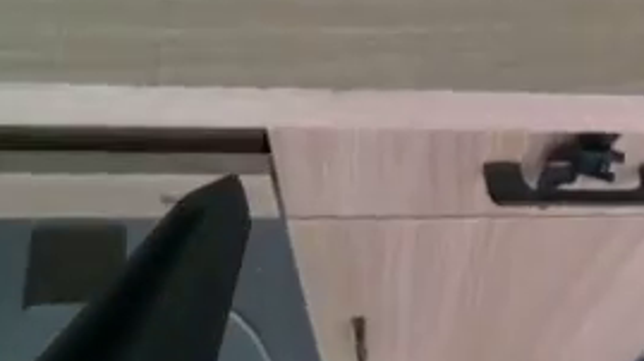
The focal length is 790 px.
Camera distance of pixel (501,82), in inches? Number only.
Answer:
11.6
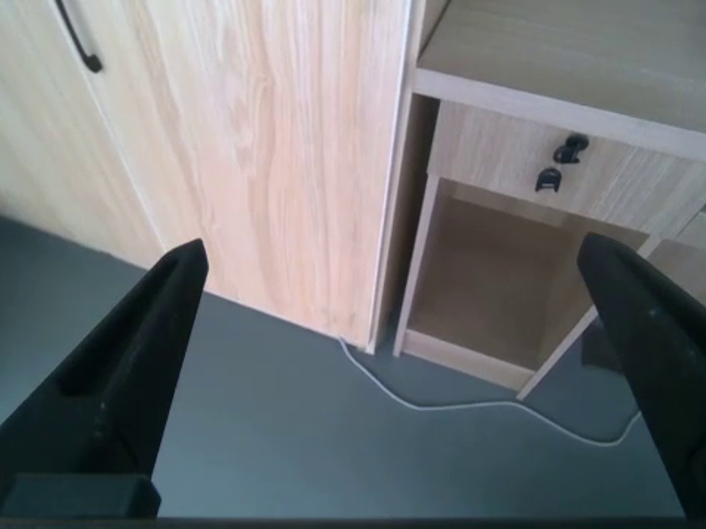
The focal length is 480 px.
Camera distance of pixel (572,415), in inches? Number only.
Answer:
38.8
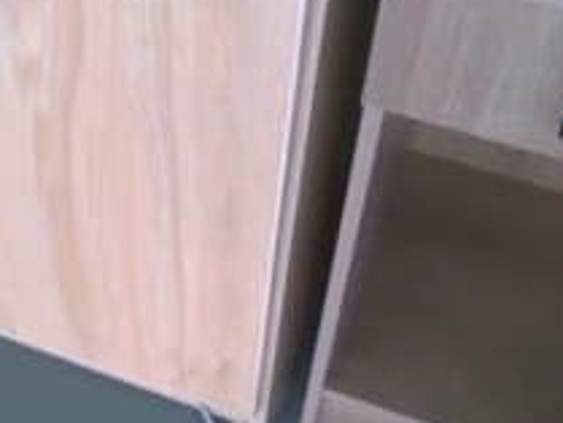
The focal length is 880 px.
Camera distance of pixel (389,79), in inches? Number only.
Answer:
22.9
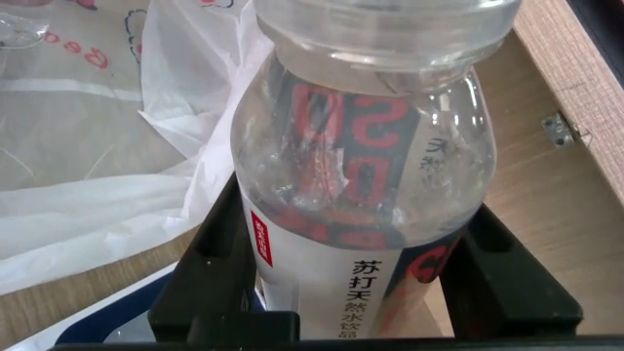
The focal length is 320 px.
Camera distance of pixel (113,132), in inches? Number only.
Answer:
7.9
